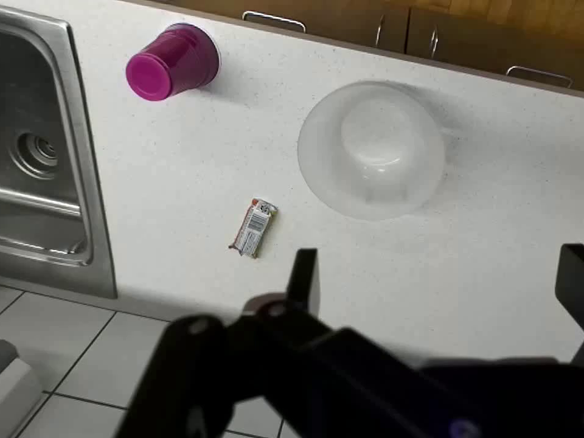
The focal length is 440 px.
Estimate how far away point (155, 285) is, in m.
0.897
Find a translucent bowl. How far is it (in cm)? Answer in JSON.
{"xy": [371, 148], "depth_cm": 68.2}
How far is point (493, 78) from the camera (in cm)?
60.9
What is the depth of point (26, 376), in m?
0.736
